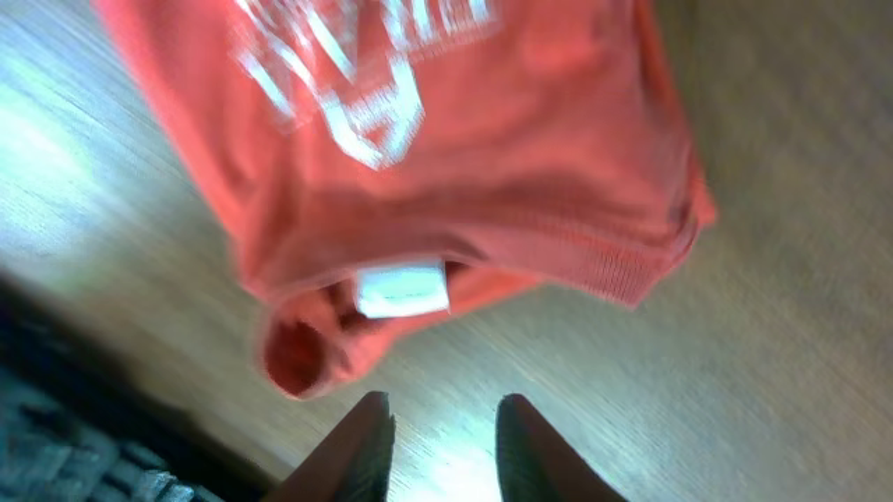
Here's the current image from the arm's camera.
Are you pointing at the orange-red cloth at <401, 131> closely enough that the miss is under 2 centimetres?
No.
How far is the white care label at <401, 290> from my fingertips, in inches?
Roughly 3.0 inches.
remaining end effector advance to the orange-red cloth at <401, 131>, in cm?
Roughly 9.1 centimetres.
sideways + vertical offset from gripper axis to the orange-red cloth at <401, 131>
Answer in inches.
Left 0.6 inches; up 1.7 inches.
